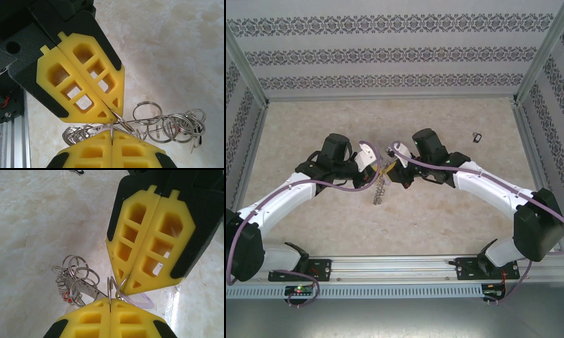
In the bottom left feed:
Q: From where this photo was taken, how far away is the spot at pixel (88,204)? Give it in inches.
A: Approx. 15 inches
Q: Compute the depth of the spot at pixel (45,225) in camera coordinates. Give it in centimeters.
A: Approx. 34 centimeters
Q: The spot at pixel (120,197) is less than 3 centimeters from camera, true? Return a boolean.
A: False
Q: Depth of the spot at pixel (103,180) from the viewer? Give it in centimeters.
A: Approx. 44 centimeters
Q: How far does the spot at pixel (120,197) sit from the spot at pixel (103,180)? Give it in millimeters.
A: Approx. 420 millimeters
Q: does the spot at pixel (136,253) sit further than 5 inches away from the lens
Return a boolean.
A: False
